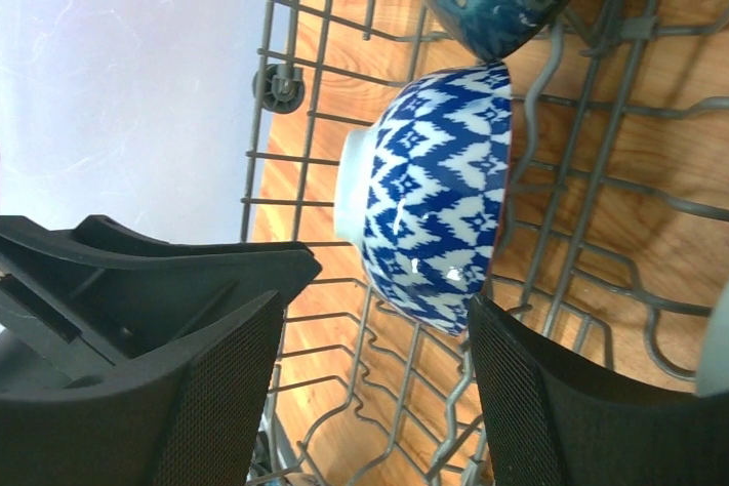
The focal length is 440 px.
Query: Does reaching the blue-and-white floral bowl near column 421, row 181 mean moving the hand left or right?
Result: right
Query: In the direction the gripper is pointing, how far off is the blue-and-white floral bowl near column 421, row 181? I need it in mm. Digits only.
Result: 23
